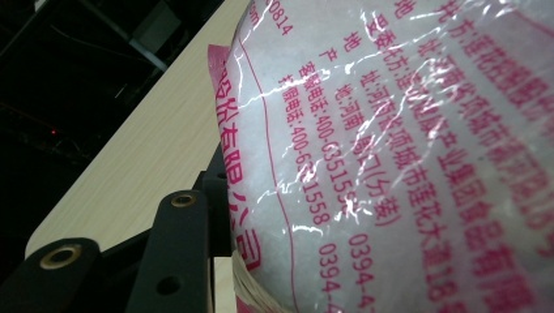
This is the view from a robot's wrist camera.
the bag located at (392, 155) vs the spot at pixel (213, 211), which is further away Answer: the spot at pixel (213, 211)
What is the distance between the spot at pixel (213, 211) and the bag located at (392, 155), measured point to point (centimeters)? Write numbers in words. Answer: five centimetres
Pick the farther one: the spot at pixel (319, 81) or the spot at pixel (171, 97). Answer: the spot at pixel (171, 97)
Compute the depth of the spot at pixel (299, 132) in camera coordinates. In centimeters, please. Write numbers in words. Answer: seven centimetres
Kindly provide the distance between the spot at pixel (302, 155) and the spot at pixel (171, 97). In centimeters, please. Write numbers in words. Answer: thirty-eight centimetres
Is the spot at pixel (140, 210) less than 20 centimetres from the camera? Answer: no
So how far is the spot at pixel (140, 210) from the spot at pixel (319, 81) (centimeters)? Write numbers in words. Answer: thirty-one centimetres
